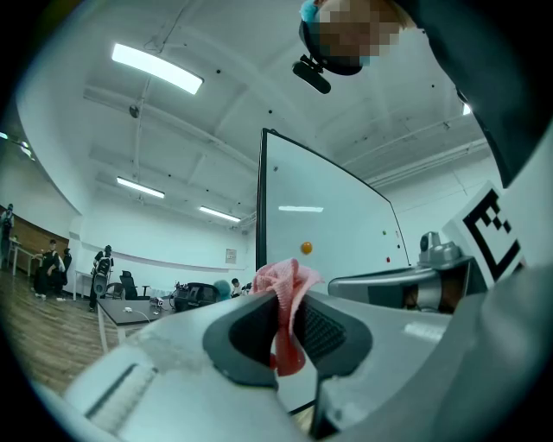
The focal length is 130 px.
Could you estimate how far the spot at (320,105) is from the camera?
Around 175 cm.
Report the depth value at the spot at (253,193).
Around 363 cm.
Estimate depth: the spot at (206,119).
Around 177 cm.
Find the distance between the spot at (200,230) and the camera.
Around 399 cm.
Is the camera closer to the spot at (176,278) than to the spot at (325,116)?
No.
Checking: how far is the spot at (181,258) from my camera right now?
Around 337 cm.
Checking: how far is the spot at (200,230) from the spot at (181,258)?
Around 109 cm.
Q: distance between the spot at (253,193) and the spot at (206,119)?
Around 219 cm.
